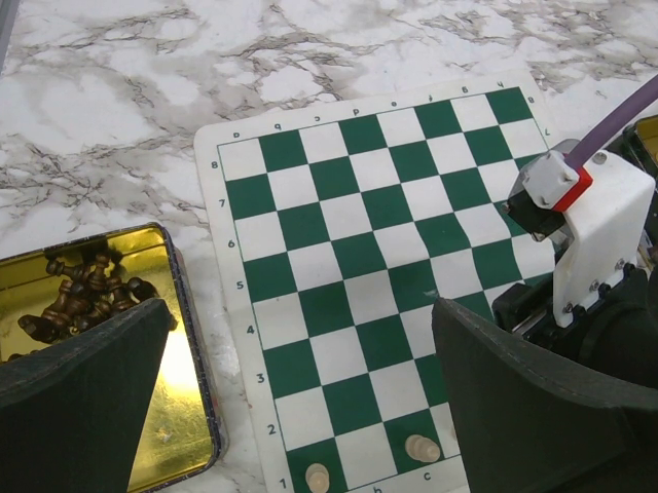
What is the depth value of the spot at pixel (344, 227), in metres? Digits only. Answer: 0.375
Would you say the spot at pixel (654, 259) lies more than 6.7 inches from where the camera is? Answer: yes
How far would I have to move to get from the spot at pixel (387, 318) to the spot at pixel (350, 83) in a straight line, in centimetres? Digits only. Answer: 22.6
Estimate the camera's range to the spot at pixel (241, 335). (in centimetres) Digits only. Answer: 33.9
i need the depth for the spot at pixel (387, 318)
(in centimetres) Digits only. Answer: 35.2
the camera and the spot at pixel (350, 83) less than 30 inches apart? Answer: yes
